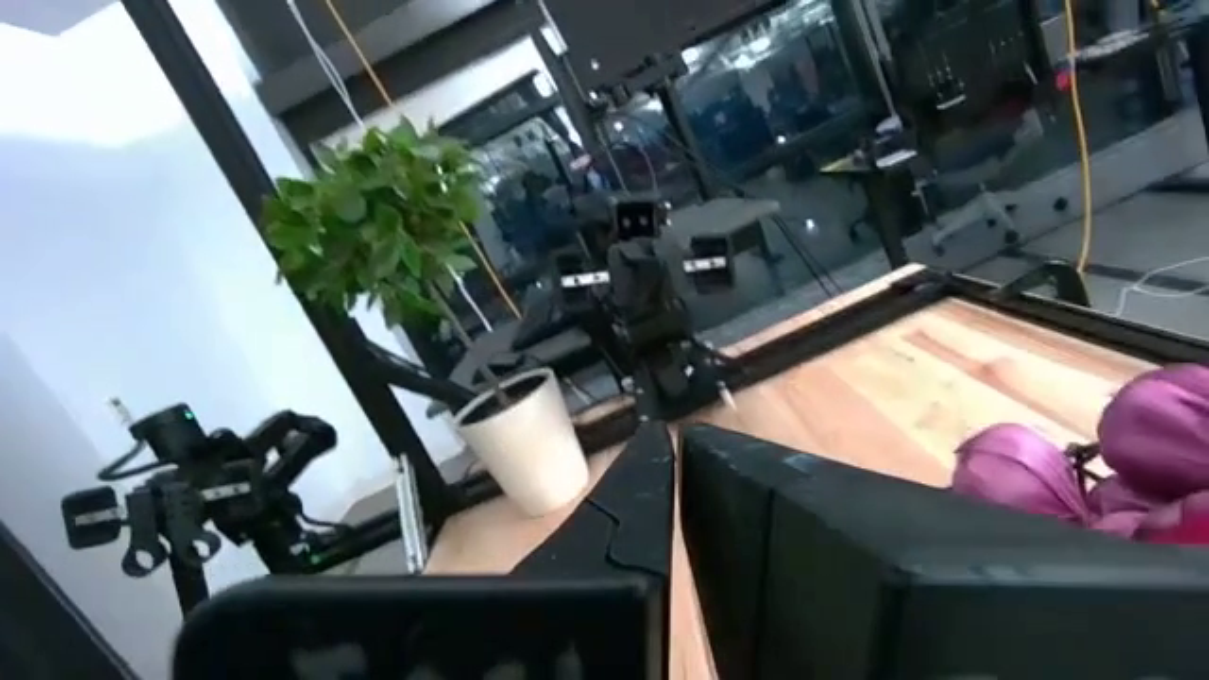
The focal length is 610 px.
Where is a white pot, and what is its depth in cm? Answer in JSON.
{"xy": [522, 442], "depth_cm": 67.4}
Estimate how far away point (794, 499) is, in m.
0.06
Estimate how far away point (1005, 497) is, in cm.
23.4
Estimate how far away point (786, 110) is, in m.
3.81
